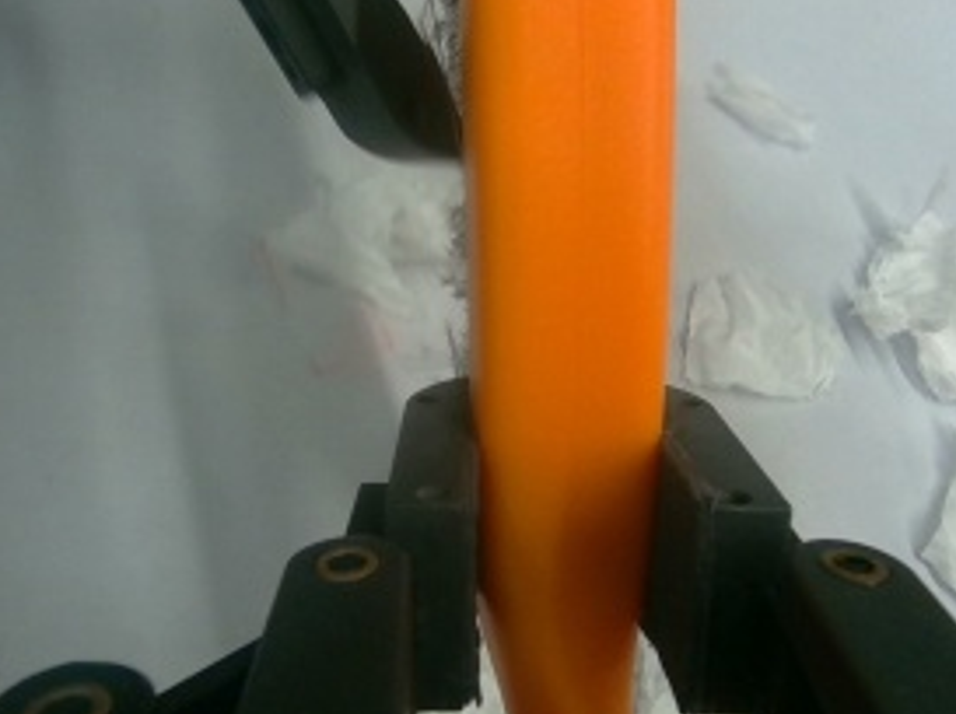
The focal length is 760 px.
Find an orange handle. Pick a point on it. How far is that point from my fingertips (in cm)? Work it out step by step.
Where the fingertips would meet: at (545, 460), depth: about 11.2 cm
Orange handle: at (565, 40), depth: about 7.7 cm
Ahead = object depth - fingertip depth = 7.7 - 11.2 = -3.5 cm
Right of the fingertips: about -0.1 cm
Down from the fingertips: about -4.5 cm
Total distance = sqrt(ahead^2 + right^2 + down^2) = sqrt((-3.5)^2 + (-0.1)^2 + (-4.5)^2) = 5.7 cm
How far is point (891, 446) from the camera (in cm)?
23.7
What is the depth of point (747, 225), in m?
0.26
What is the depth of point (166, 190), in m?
0.22
